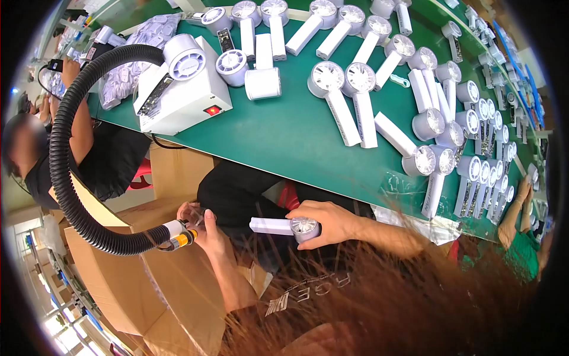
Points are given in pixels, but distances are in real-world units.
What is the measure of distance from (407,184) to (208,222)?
40.4cm

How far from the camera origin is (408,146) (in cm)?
26.9

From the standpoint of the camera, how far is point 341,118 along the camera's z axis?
283mm

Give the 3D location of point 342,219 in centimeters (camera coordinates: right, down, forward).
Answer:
(11.5, 8.1, 32.6)

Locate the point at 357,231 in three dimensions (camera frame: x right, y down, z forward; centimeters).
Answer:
(14.9, 10.6, 32.5)

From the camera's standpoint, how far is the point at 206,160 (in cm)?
68.5

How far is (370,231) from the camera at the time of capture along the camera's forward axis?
32.9cm

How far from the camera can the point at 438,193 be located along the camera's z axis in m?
0.273

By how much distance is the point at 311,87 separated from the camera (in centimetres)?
30.1

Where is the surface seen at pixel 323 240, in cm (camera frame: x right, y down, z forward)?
(7.8, 11.9, 32.0)

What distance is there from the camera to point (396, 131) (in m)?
0.273

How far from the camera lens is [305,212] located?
0.338 metres

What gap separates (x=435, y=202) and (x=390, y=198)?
0.109 metres

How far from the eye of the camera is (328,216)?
12.64 inches
